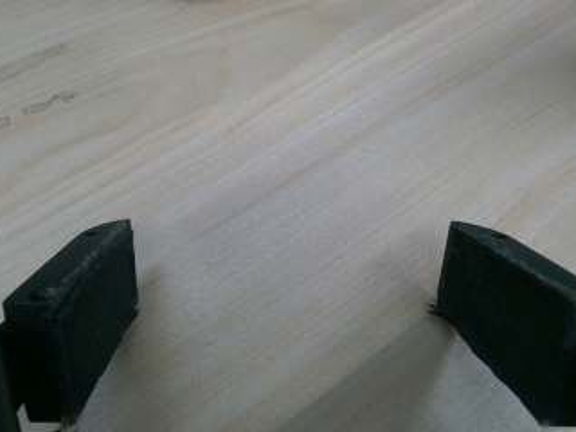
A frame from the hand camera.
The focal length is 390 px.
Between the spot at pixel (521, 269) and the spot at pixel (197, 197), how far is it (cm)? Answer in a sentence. The distance from the spot at pixel (197, 197) to the spot at pixel (521, 269) is 8.3 cm.
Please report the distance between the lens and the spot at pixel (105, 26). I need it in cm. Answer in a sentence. The spot at pixel (105, 26) appears at a camera distance of 15.1 cm.
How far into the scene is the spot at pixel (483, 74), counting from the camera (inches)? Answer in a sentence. The estimated depth of the spot at pixel (483, 74) from the camera is 6.0 in.
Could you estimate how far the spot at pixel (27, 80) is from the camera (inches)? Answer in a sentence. From the viewpoint of this photo, the spot at pixel (27, 80) is 5.3 in away.
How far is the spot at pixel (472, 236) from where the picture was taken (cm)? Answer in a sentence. The spot at pixel (472, 236) lies at roughly 8.3 cm from the camera.
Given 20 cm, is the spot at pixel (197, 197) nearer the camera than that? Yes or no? Yes
